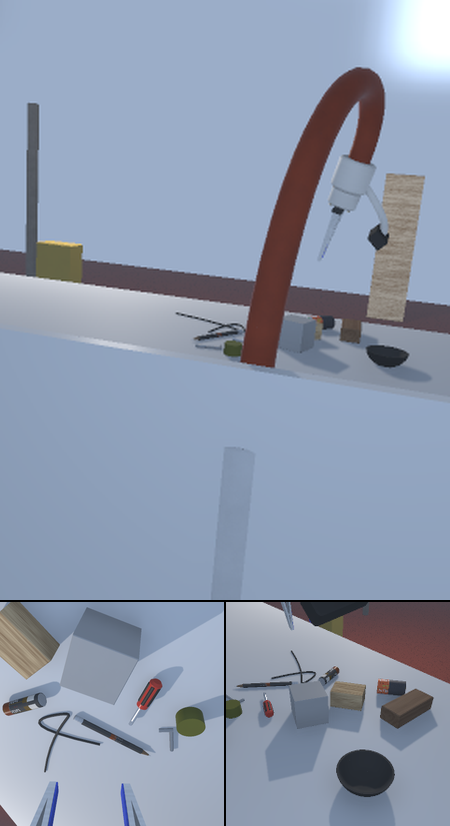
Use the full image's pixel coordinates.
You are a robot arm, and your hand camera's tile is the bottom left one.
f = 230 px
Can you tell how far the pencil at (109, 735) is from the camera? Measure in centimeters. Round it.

37cm.

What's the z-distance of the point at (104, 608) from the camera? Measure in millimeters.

234mm.

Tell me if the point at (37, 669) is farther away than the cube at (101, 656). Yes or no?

Yes.

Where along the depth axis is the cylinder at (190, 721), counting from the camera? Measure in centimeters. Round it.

30cm.

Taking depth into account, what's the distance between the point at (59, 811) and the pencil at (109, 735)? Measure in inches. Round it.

16in.

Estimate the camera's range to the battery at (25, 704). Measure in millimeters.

322mm.

